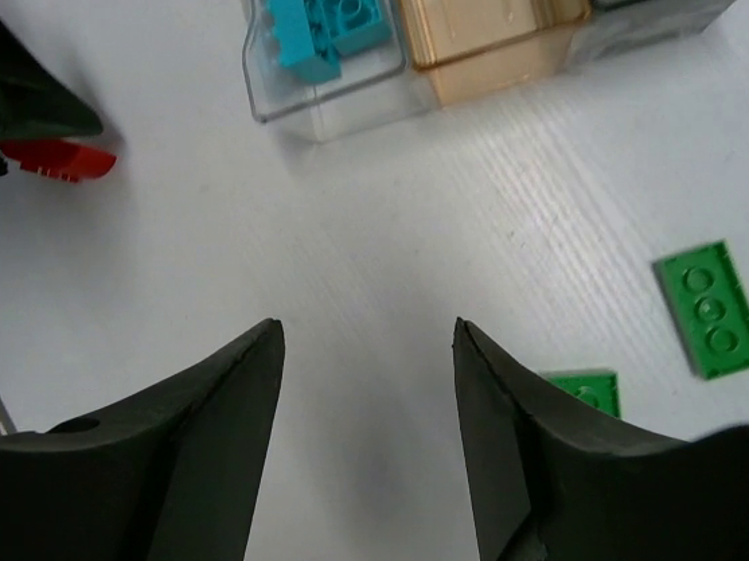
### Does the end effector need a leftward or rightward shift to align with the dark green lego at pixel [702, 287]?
right

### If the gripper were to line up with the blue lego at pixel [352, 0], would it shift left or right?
left

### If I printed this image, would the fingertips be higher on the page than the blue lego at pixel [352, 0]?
no

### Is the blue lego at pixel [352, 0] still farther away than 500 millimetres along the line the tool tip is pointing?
no

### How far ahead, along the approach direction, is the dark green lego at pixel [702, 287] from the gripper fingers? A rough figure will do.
81 millimetres

